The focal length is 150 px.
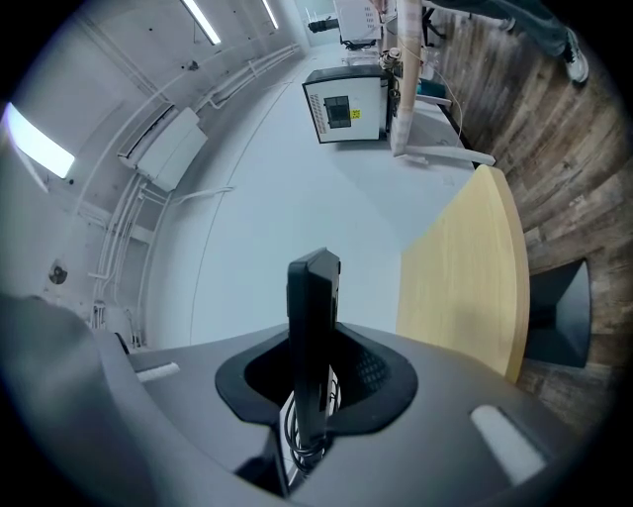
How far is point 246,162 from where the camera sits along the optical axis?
1.797 feet

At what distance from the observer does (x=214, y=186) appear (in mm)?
567

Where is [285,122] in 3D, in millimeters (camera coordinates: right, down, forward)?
(-146, -569, 533)

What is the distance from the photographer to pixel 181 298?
52.3 centimetres

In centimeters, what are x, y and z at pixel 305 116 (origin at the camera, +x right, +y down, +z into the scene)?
(-5.8, -58.4, 51.8)

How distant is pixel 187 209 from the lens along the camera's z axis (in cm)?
57.5

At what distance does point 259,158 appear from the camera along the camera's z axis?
21.11 inches

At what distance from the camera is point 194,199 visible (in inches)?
22.47

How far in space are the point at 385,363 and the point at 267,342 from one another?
5.9 cm

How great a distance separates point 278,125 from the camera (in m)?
0.538

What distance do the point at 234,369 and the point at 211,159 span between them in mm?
892

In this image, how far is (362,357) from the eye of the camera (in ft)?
0.223

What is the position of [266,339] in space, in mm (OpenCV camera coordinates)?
(-29, 49, 74)

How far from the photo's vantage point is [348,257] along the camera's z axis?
41.8 centimetres
